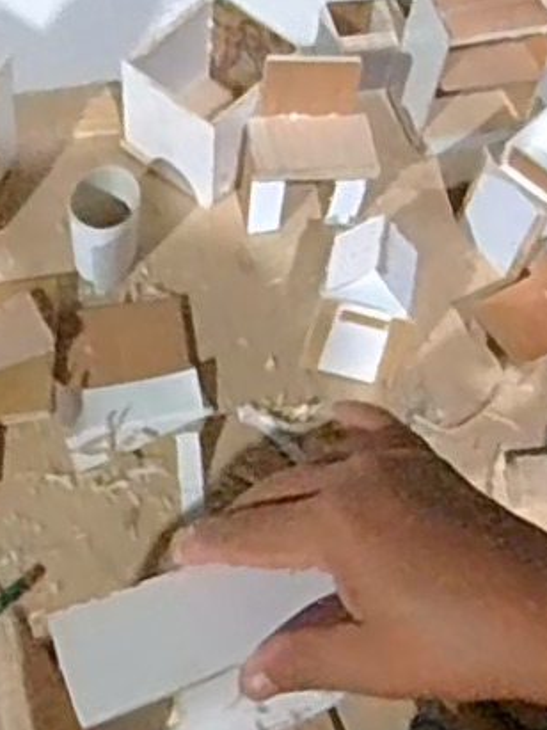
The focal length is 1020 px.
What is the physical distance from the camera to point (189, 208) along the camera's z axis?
0.684 meters

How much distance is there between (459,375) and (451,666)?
0.308 metres

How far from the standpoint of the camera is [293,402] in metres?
0.611

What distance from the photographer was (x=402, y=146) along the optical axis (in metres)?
0.733

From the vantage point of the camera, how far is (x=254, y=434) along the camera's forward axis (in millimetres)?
601

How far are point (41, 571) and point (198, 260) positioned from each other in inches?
8.51

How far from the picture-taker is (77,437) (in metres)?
0.589

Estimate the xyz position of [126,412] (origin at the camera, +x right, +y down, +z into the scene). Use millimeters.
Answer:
(-84, 26, 598)

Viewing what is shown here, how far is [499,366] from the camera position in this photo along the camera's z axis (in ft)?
2.085

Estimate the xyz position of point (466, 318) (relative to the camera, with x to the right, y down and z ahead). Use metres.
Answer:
(0.121, -0.030, 0.649)

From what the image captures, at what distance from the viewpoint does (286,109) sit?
0.623m

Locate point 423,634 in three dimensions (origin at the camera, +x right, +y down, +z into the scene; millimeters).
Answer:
(49, 87, 353)

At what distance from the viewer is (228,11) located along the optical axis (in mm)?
661

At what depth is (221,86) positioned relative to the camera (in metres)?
0.728

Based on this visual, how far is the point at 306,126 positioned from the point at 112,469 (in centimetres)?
24.2
